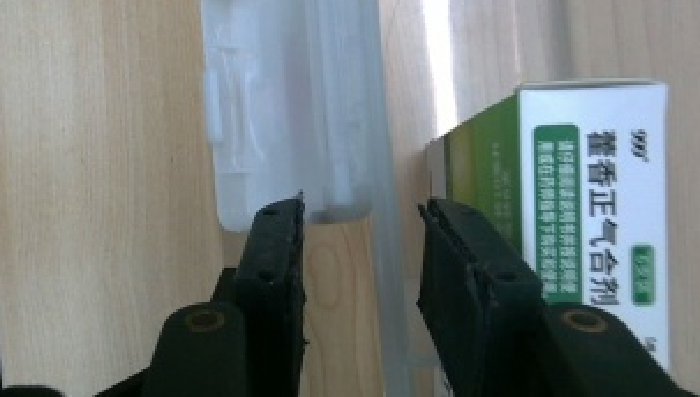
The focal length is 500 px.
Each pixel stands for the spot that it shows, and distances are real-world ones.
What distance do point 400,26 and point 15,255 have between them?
0.174 meters

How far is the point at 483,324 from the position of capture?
7.4 cm

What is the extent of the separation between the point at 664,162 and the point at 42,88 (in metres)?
0.204

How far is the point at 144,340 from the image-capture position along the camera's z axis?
19.0cm

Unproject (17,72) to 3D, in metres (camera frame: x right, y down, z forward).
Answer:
(-0.130, -0.049, 0.189)

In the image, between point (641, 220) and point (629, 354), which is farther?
point (641, 220)

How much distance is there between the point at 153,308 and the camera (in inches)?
7.48

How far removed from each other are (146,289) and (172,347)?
0.140m

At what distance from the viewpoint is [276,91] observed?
13.1 centimetres

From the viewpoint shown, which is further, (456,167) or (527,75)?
(527,75)

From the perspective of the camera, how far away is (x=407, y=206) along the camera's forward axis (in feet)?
0.635

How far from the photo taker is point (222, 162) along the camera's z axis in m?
0.136

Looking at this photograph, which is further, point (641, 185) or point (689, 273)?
point (689, 273)

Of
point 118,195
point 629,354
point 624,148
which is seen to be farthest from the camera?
point 118,195

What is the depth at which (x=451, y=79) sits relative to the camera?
0.194 m

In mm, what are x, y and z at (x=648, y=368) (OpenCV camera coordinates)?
(36, 20, 62)

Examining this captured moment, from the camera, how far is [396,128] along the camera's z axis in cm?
19.4

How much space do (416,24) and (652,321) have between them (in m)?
0.135

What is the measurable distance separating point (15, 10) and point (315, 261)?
0.153 meters

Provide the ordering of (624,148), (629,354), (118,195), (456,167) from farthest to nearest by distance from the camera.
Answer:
(118,195) > (456,167) > (624,148) > (629,354)

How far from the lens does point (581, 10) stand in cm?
19.6

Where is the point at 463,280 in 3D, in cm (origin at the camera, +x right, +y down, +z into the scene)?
(1.8, 1.3, 8.1)

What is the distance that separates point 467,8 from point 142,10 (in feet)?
0.411
